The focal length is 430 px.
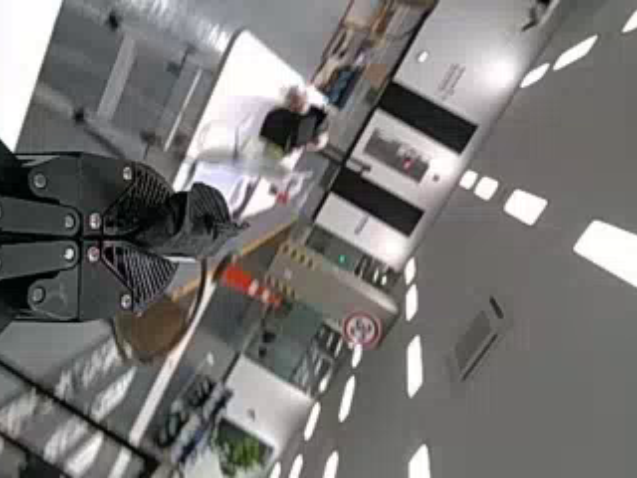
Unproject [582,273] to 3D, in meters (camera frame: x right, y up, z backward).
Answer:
(1.894, -0.250, -3.088)

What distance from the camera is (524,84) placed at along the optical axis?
888.2 cm

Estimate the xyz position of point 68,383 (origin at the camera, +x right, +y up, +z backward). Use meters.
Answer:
(-1.724, -0.997, -2.938)

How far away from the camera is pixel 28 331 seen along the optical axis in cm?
219.6

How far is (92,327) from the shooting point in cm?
283.1

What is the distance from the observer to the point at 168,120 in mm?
2228

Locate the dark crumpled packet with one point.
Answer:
(192, 220)

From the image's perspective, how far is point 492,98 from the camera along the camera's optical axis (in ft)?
29.863

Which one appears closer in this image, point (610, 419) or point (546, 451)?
point (610, 419)

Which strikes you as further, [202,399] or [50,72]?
[202,399]

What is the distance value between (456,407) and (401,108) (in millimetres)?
7121

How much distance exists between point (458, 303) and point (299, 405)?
20.938 feet

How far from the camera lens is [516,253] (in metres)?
4.439

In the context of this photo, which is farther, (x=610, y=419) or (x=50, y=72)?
(x=610, y=419)

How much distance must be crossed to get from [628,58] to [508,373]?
3.660 metres

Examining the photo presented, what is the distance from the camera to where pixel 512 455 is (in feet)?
8.887

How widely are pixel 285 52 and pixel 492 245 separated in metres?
3.444

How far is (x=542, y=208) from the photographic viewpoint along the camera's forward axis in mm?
4446
